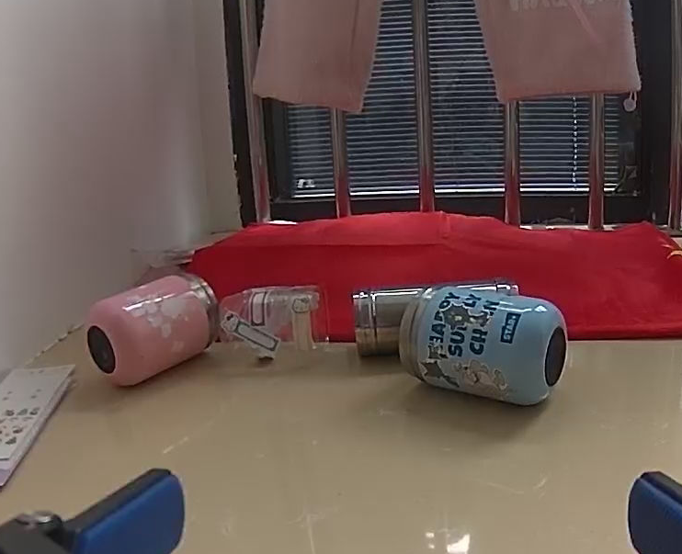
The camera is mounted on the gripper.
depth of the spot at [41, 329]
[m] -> 0.734 metres
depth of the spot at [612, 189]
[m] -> 1.075 metres
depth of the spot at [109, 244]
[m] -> 0.895 metres
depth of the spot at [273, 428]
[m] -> 0.529 metres
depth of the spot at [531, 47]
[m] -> 0.876 metres
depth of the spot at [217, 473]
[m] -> 0.468 metres
